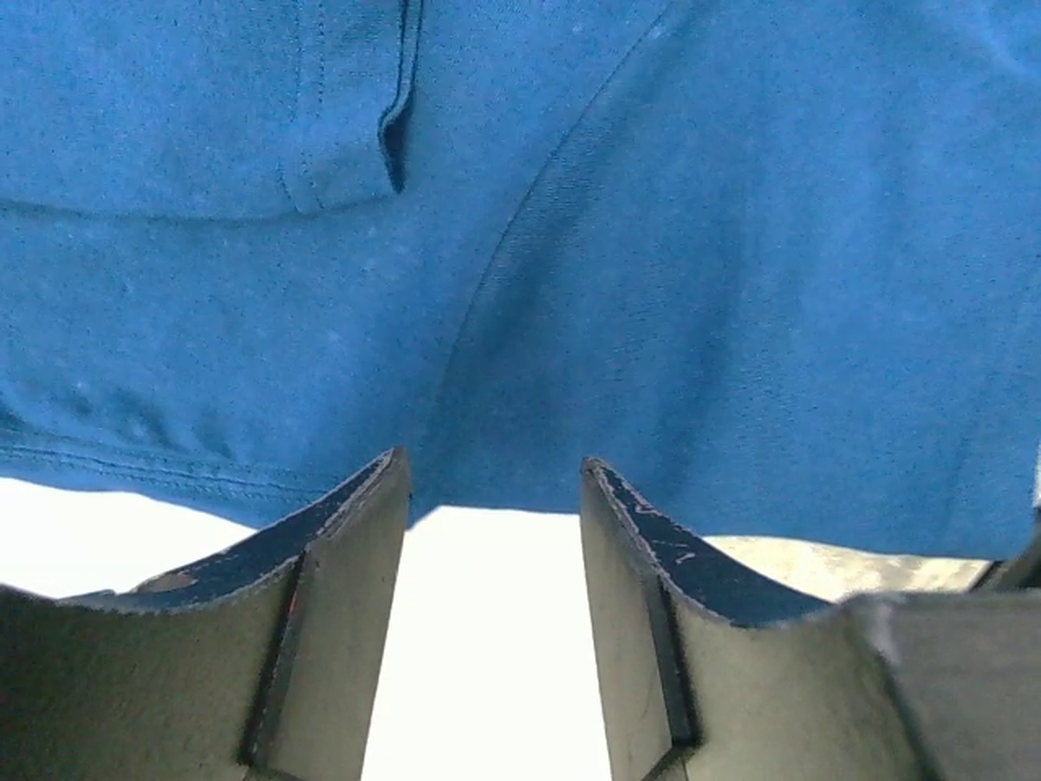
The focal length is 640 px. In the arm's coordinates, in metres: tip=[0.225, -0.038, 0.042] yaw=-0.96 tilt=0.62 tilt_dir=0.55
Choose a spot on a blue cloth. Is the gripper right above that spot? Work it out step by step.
Blue cloth: at (713, 248)
Spot straight below the gripper: (493, 426)
Gap right in the picture ≈ 0.059 m
Gap up in the picture ≈ 0.050 m
Picture right, in the arm's axes = (cos(yaw), sin(yaw)) = (cos(-0.96), sin(-0.96)) = (0.574, -0.819)
Picture up, in the arm's axes = (-sin(yaw), cos(yaw)) = (0.819, 0.574)
Move = gap right × picture right + gap up × picture up = 0.059 × (0.574, -0.819) + 0.050 × (0.819, 0.574) = (0.075, -0.020) m
Target = tip + move = (0.225, -0.038) + (0.075, -0.020) = (0.300, -0.058) m
Distance to move = √(0.075² + (-0.020)²) = 0.078 m
Lined up (within 0.02 m)? 0.078 ≥ 0.02, so no
